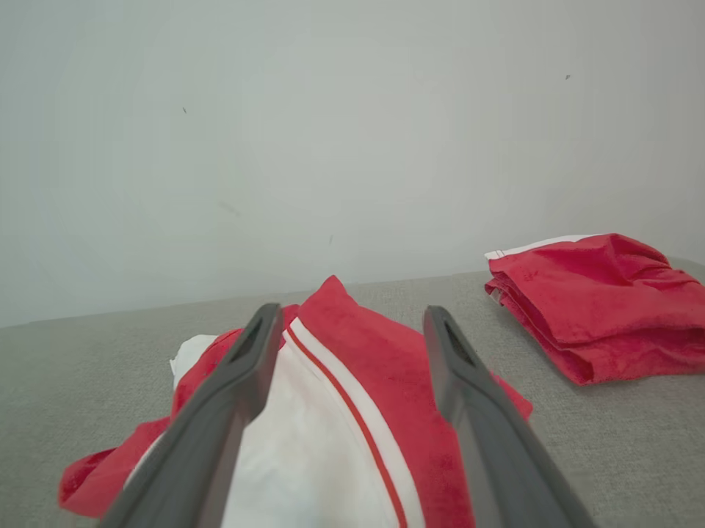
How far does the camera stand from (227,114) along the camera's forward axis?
53.9 cm

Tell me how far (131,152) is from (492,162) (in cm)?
56.1

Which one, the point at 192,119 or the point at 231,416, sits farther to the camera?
the point at 192,119

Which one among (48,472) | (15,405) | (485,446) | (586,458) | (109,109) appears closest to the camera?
(485,446)

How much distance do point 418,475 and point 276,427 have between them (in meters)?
0.070

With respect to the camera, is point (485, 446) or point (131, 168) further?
point (131, 168)

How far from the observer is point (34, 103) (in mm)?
555

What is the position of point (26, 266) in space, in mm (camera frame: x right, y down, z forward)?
(-633, 5, 688)

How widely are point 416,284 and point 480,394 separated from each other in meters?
0.332

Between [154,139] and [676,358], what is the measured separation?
2.197 feet

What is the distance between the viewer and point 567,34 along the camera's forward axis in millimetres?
456

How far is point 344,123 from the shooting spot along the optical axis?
1.737ft

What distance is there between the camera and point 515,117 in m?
0.504

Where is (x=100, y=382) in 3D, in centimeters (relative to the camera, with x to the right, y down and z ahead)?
(-22.3, 10.5, 31.7)

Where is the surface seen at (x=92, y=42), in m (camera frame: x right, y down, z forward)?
(-0.378, -0.322, 0.513)

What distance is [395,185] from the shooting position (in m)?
0.561

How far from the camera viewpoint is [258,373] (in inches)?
3.24

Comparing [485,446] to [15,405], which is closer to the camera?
[485,446]

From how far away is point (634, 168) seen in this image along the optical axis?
51.6 centimetres

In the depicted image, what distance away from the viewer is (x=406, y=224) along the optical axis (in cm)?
58.7

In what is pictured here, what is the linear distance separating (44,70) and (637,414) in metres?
0.812

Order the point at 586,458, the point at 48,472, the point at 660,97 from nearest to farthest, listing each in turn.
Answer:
the point at 586,458 < the point at 48,472 < the point at 660,97

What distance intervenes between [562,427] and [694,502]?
0.064 meters
